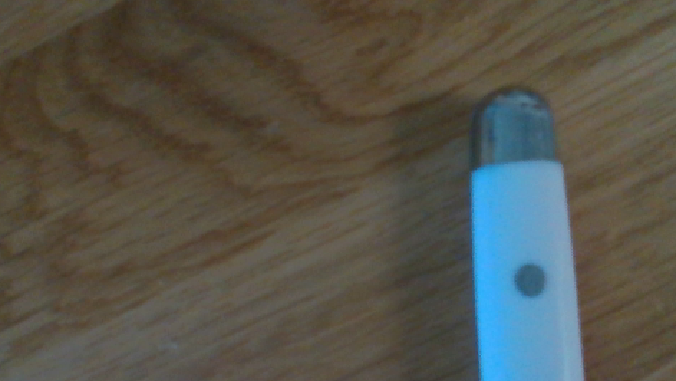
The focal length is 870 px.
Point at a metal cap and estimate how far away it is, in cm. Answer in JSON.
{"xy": [517, 130], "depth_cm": 14.3}
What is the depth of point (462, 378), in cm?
15.2
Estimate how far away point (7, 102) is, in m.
0.162
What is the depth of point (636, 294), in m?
0.152
